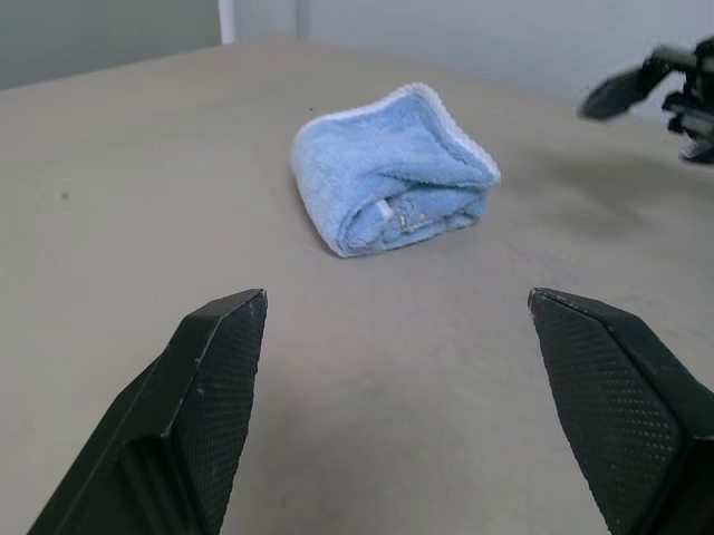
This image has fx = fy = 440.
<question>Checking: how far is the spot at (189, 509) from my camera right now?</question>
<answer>0.063 meters</answer>
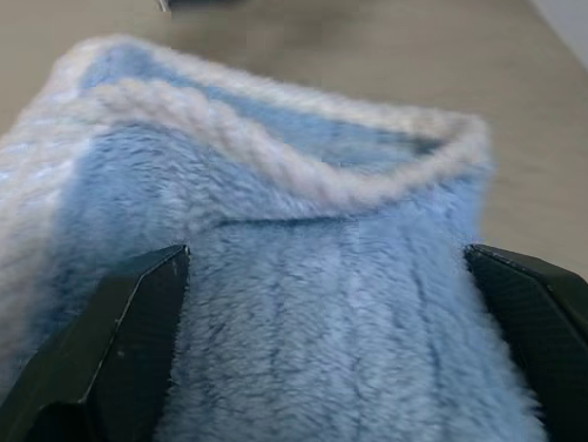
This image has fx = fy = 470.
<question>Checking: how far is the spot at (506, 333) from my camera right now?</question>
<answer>0.087 meters</answer>
